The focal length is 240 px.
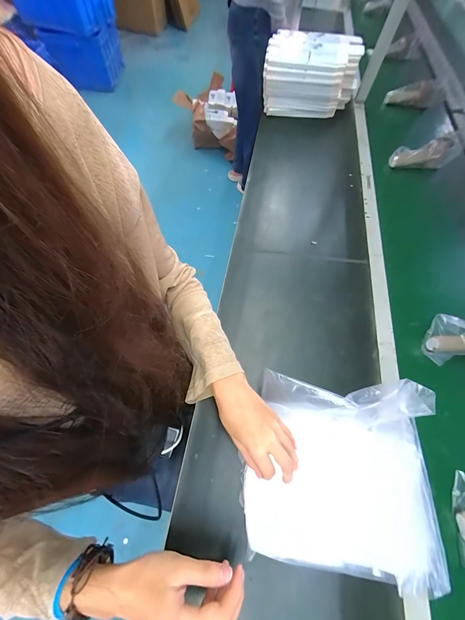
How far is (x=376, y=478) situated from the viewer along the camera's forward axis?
358mm

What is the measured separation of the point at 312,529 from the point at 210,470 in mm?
157

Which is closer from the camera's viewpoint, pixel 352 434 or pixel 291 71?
pixel 352 434

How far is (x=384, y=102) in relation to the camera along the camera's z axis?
86.7cm

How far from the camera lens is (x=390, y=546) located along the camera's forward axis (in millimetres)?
319

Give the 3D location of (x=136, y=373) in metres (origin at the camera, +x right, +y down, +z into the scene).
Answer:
(-0.107, 0.071, 0.274)

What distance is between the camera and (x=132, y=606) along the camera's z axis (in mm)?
247

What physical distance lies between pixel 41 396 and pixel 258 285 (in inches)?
15.92

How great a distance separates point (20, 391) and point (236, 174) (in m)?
1.72

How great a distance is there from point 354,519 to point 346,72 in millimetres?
983

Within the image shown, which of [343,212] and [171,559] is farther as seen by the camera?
[343,212]

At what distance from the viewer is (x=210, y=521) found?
336 millimetres

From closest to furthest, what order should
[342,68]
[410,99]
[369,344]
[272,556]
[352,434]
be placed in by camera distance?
[272,556] < [352,434] < [369,344] < [342,68] < [410,99]

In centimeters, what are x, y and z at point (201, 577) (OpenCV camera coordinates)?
(-3.3, 28.2, 25.7)

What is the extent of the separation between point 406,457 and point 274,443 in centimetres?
21.1

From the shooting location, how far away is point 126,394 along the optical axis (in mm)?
275

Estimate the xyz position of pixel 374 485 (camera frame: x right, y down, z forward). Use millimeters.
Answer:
(207, 256, 355)

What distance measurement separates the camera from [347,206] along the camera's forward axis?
2.191 ft

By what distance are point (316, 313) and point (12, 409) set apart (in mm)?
449

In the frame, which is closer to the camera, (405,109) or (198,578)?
(198,578)

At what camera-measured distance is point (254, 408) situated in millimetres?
331

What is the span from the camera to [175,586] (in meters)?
0.25

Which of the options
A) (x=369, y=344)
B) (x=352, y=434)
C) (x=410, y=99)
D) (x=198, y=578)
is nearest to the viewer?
(x=198, y=578)
